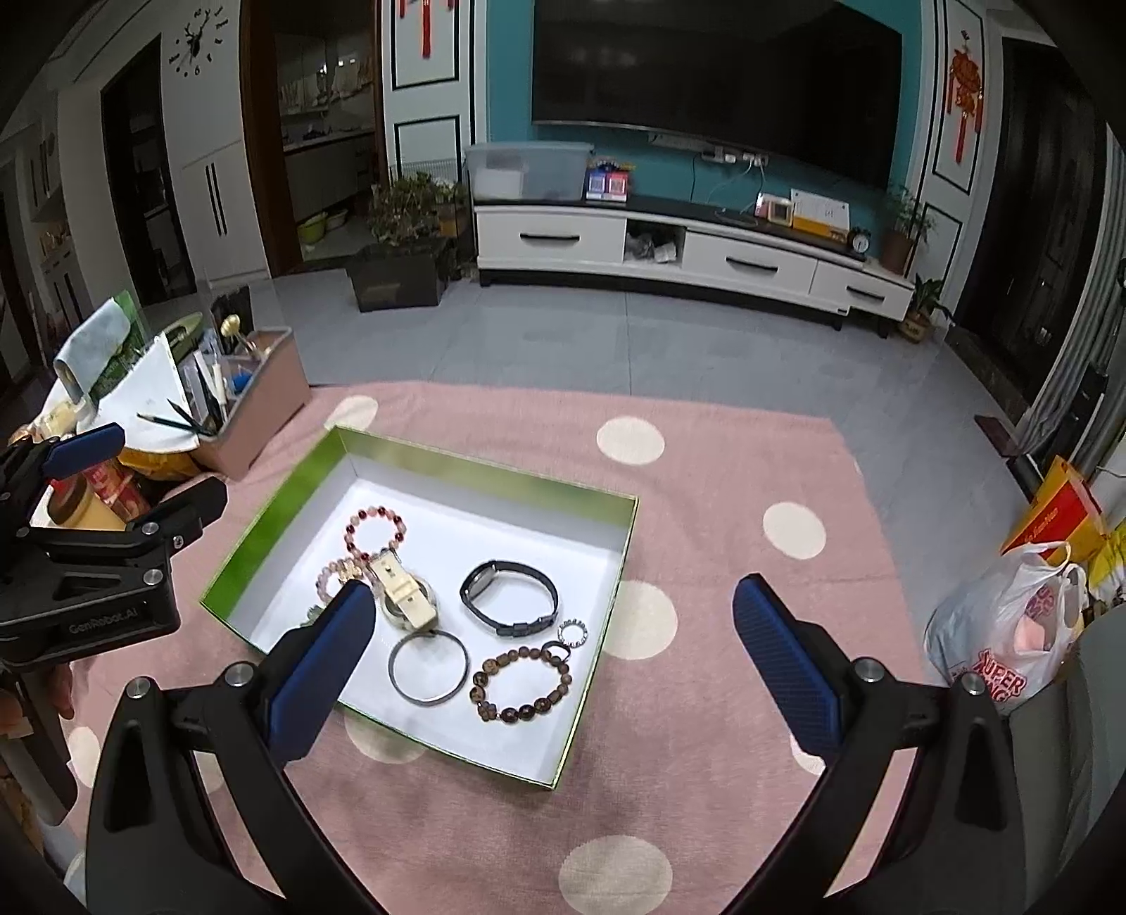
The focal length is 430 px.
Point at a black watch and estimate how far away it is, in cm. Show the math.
Location: (478, 579)
Endpoints: (477, 566), (548, 628)
Size in the image = sqrt((548 - 477)**2 + (628 - 566)**2) = 94 px
True size ~ 7.1 cm
Distance from the camera = focal length * true size / size in the image = 430 * 7.1 / 94 = 32.5 cm
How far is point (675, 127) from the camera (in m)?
1.382
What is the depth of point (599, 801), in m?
0.218
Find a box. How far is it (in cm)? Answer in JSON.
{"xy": [466, 512], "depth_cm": 38.4}
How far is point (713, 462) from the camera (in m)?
0.440
